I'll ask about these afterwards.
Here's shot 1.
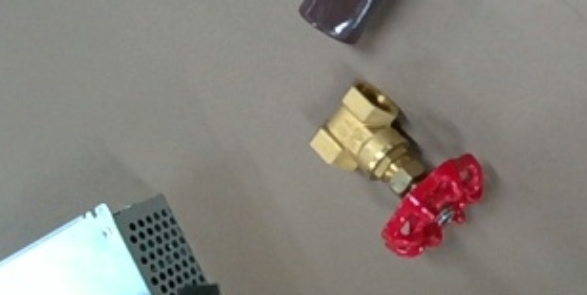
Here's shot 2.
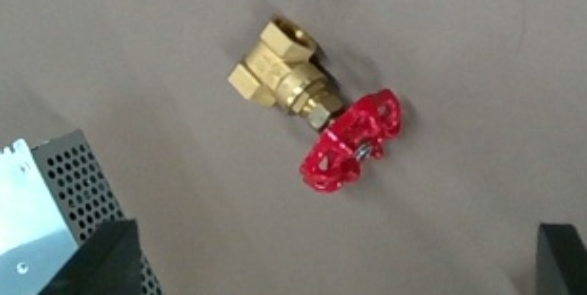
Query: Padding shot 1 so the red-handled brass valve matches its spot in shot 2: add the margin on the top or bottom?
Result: bottom
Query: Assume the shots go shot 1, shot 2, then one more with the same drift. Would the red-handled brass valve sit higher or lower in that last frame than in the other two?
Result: higher
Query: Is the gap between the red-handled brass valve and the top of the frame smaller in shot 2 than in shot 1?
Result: yes
